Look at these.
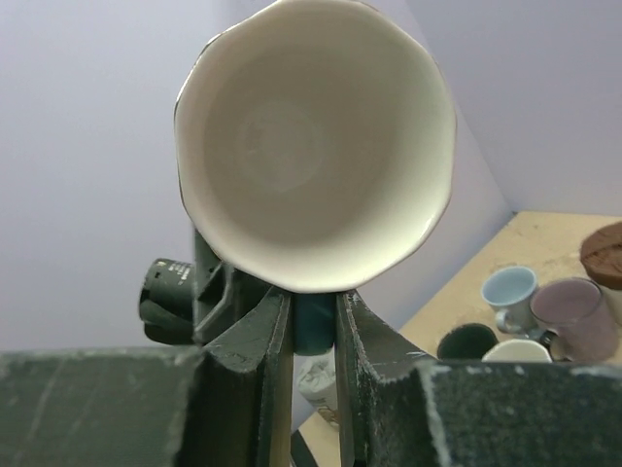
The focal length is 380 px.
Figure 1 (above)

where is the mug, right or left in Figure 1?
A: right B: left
A
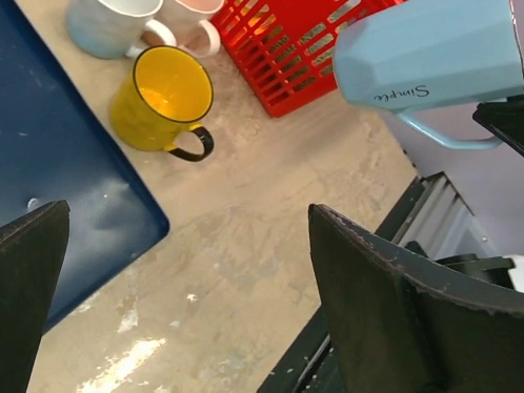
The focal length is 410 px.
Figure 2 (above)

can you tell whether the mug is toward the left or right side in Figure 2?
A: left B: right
A
